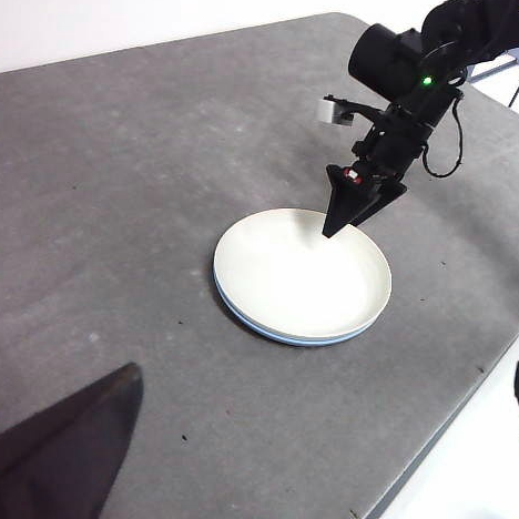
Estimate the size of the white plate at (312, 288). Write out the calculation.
Real size ≈ 20.4 cm
Edge pixels: (215, 276), (390, 276)
Apparent size = 390 − 215 = 175 px
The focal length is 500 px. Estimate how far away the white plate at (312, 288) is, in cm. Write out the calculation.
Depth = focal length × real size / apparent size = 500 × 20.4 / 175 = 58.3 cm
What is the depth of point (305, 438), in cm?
46.3
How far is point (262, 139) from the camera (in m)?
0.779
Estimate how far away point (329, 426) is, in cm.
47.6
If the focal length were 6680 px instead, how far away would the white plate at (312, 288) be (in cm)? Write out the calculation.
Depth = focal length × real size / apparent size = 6680 × 20.4 / 175 = 778.7 cm
